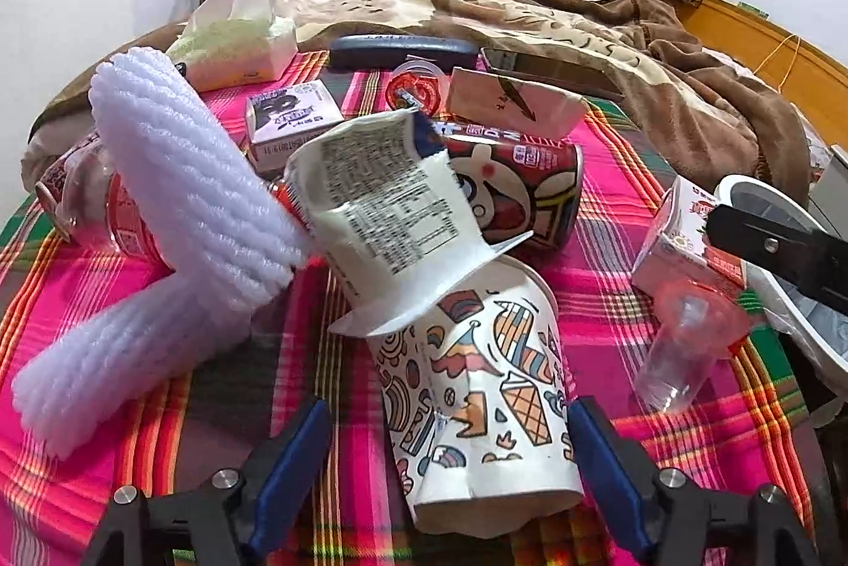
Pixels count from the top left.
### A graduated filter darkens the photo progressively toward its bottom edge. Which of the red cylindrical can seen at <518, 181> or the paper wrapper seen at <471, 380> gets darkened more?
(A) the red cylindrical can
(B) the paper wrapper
(B) the paper wrapper

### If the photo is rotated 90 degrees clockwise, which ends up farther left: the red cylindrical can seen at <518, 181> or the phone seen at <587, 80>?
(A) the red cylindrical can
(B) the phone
(A) the red cylindrical can

